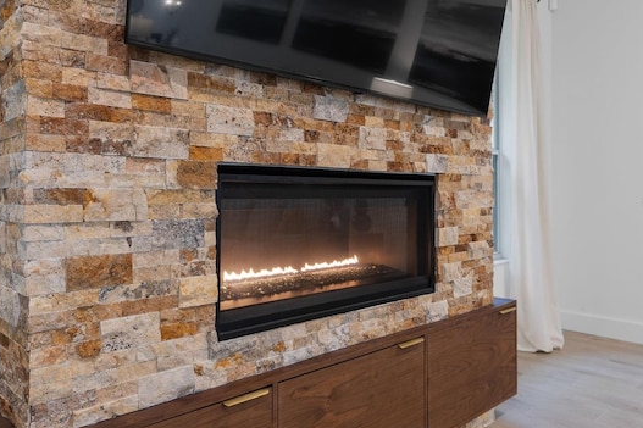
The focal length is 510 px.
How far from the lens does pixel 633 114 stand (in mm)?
3844

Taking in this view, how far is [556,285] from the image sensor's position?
4.26 m

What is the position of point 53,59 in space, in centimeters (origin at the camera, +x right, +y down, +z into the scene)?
(-61, -35, 112)

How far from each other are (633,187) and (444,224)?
2.38m

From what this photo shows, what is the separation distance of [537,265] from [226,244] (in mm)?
2766

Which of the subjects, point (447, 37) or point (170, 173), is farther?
point (447, 37)

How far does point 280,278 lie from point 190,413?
59cm

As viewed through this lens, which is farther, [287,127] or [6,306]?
[287,127]

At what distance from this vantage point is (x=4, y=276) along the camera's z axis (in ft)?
4.00

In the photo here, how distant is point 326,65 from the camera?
165cm

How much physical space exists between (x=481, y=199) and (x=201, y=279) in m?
1.57

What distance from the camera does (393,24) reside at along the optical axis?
1.85 metres

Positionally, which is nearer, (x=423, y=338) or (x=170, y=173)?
(x=170, y=173)

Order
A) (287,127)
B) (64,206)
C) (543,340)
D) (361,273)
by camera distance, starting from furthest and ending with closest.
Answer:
1. (543,340)
2. (361,273)
3. (287,127)
4. (64,206)

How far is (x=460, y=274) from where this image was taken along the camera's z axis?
2.36m

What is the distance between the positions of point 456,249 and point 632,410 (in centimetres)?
127

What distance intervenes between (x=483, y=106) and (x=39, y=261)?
197 centimetres

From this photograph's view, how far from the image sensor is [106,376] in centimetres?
121

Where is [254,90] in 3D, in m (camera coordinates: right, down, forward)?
(-0.20, -0.37, 1.51)

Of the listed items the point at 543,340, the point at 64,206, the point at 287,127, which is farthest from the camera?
the point at 543,340

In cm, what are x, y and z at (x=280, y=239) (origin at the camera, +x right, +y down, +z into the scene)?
(-15, 9, 179)

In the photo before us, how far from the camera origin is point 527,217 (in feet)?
12.0

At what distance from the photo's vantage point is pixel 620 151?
3.91m
